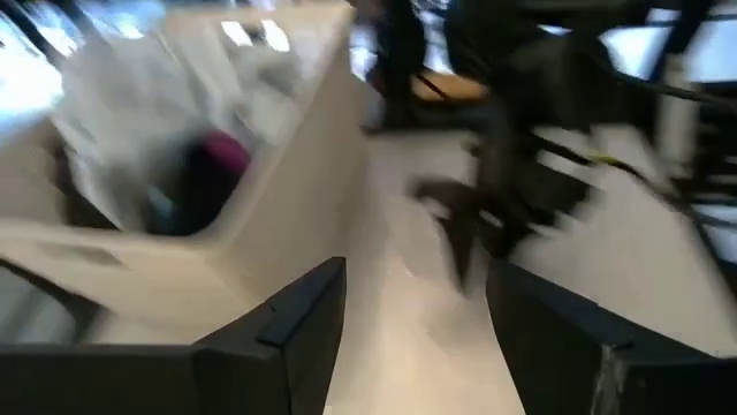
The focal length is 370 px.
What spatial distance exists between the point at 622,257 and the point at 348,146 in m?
0.343

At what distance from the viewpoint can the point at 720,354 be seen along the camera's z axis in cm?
34.9

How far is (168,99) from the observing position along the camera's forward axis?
33.0 centimetres

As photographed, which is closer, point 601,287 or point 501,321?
point 501,321

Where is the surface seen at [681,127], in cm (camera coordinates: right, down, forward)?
(42.5, -11.6, 50.7)

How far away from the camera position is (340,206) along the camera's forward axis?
1.448 feet

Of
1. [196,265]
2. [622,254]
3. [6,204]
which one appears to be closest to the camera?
[196,265]

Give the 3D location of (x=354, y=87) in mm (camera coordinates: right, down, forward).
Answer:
(-20, -144, 429)

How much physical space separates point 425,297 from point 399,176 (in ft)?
0.665

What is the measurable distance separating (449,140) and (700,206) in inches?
13.07

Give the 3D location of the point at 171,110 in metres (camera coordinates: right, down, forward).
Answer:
(-0.178, -0.090, 0.328)

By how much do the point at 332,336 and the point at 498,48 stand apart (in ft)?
1.007

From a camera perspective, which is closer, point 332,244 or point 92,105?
point 92,105

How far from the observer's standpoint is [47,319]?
1.585ft

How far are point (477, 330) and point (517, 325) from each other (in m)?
0.345

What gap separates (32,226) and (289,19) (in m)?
0.343

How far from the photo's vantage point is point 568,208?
1.032 feet

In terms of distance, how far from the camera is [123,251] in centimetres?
26.5

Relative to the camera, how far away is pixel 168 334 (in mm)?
455

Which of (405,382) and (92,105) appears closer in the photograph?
(92,105)

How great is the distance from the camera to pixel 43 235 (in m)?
0.273

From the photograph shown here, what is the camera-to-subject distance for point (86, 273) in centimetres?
33.1

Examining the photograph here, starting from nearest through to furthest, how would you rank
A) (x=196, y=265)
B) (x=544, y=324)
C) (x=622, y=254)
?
(x=544, y=324) < (x=196, y=265) < (x=622, y=254)
